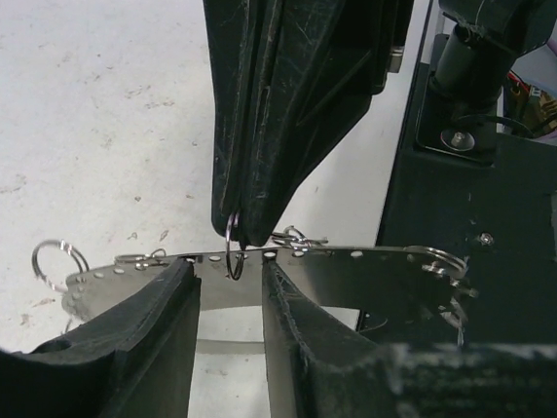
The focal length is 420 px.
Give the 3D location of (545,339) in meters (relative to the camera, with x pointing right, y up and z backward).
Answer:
(0.179, -0.088, -0.295)

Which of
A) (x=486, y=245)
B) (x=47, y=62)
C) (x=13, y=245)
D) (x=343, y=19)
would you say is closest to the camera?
(x=343, y=19)

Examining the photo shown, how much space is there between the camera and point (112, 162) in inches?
14.44

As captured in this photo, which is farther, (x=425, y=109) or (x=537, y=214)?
(x=425, y=109)

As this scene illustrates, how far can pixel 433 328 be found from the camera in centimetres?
29.5

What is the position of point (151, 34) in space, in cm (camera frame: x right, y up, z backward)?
(-15.1, 20.7, -49.2)

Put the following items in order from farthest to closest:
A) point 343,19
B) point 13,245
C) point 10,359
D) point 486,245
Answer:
point 486,245 → point 13,245 → point 343,19 → point 10,359

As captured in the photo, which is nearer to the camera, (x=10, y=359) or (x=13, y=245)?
(x=10, y=359)

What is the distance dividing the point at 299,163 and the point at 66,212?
0.853 feet

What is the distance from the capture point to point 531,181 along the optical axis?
38.3cm

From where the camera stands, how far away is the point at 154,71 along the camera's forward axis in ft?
1.473

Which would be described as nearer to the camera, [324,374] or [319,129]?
[324,374]

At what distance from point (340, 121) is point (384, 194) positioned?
212 millimetres

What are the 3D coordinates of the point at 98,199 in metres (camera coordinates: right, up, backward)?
(-0.150, 0.008, -0.341)

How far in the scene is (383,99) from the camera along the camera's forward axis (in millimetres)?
443

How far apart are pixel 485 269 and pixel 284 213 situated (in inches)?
6.11

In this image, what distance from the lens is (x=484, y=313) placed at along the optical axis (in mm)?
303

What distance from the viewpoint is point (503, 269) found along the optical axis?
12.85 inches

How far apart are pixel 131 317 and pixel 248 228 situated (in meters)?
0.053

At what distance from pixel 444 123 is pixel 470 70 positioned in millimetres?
50

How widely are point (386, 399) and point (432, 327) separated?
0.290 metres

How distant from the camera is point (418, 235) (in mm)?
341

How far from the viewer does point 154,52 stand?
47.2 cm
